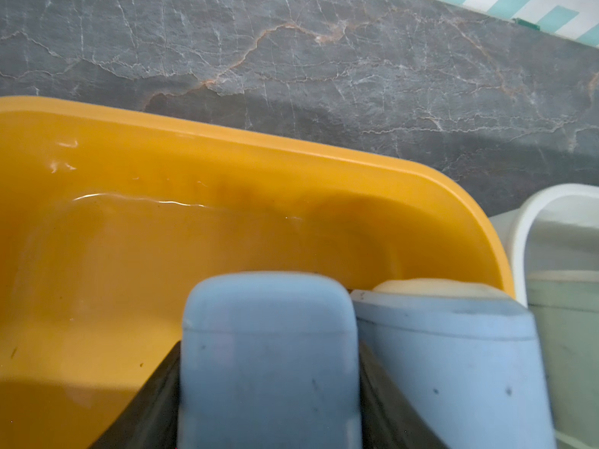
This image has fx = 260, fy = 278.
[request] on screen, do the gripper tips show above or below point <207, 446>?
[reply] above
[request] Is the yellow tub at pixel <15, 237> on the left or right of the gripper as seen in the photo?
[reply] left
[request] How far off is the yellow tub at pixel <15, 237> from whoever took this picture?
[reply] 13.1 cm
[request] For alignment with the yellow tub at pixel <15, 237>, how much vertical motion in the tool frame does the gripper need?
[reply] 1.8 cm up
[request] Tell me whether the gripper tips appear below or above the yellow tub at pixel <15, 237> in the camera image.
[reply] below
